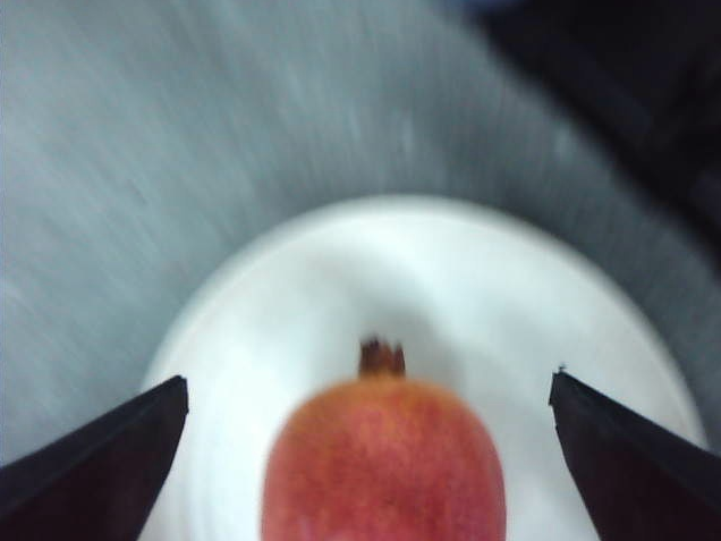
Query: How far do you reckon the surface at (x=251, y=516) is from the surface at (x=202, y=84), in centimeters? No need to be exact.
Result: Just about 18 centimeters.
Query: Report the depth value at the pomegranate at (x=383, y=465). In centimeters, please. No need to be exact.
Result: That's 14 centimeters.
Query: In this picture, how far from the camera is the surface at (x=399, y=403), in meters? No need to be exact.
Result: Roughly 0.15 meters from the viewpoint.
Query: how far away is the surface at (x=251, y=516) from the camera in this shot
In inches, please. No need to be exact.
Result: Roughly 8 inches from the viewpoint.
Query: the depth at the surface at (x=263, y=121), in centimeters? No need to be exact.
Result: Maybe 22 centimeters.
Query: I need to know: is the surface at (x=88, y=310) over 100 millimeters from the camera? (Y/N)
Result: Y
